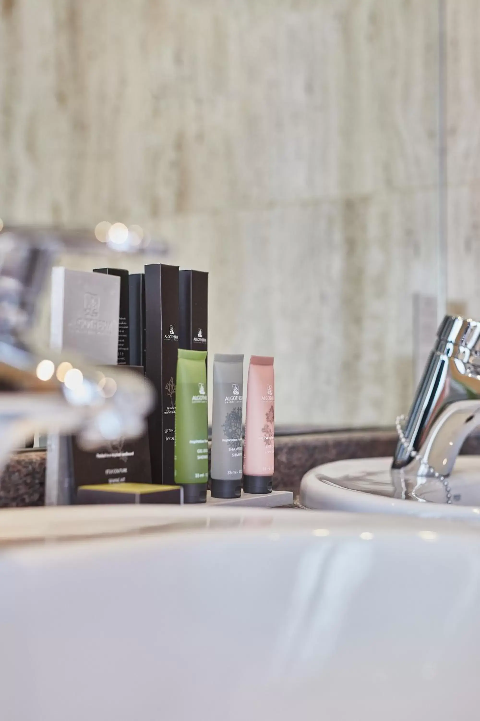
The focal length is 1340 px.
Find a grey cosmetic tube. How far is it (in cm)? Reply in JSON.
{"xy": [226, 427], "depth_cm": 111.0}
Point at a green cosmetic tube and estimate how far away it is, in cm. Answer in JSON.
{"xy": [191, 426], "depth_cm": 108.2}
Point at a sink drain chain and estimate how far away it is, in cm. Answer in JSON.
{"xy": [420, 458], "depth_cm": 127.0}
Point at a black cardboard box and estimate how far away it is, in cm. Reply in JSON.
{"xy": [162, 363], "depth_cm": 110.2}
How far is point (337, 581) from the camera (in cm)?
89.2
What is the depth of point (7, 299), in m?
0.848
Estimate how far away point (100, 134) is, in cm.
123.7
